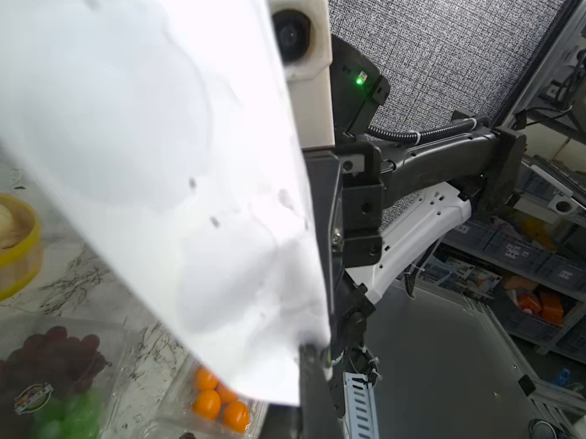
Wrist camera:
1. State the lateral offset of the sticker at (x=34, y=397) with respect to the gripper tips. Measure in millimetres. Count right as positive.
-222
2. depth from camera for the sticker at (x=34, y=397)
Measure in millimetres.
245
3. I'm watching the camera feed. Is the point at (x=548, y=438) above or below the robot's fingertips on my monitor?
below
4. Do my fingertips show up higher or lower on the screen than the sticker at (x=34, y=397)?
higher
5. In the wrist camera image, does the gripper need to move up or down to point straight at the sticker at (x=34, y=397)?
down
